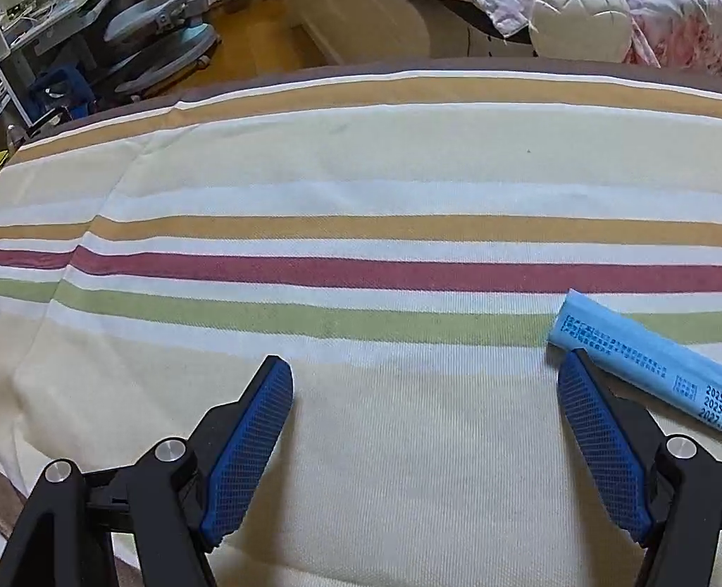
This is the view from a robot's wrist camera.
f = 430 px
- range offset the spot at pixel (268, 32) behind the spot at pixel (420, 382) (cm): 168.4
- range offset the spot at pixel (197, 280) behind the spot at pixel (341, 473) (cm): 4.8
- range offset the spot at pixel (55, 218) behind the spot at pixel (389, 534) (cm): 11.3
- viewer distance to the spot at pixel (453, 389) (cm): 12.1
- distance from the spot at pixel (453, 389) to the spot at pixel (268, 32) (cm): 217.8
- the spot at pixel (389, 534) ↔ the spot at pixel (420, 382) distance (cm): 4.5
